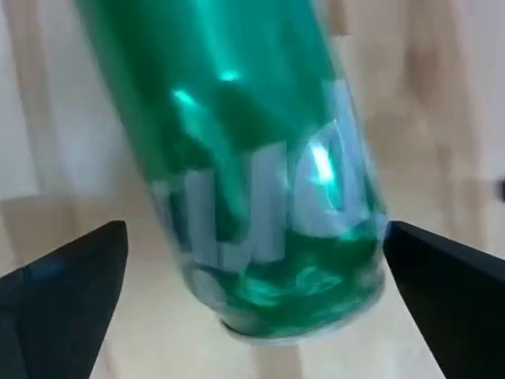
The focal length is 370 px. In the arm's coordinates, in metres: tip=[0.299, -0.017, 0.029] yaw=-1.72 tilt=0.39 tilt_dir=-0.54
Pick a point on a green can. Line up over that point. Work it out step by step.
Green can: pixel (228, 87)
Spot straight below the gripper: (267, 241)
Error right in the picture ~ -0.016 m
Error up in the picture ~ 0.038 m
Picture right, in the arm's axes = (cos(yaw), sin(yaw)) = (cos(-1.72), sin(-1.72)) = (-0.149, -0.989)
Picture up, in the arm's axes = (-sin(yaw), cos(yaw)) = (0.989, -0.149)
Move = error right * picture right + error up * picture up = -0.016 * (-0.149, -0.989) + 0.038 * (0.989, -0.149) = (0.040, 0.010) m
Target = tip + move = (0.299, -0.017) + (0.040, 0.010) = (0.339, -0.007) m
Length of the move = sqrt(0.040**2 + 0.010**2) = 0.041 m
Lined up already (within 0.02 m)? 0.041 >= 0.02, so no
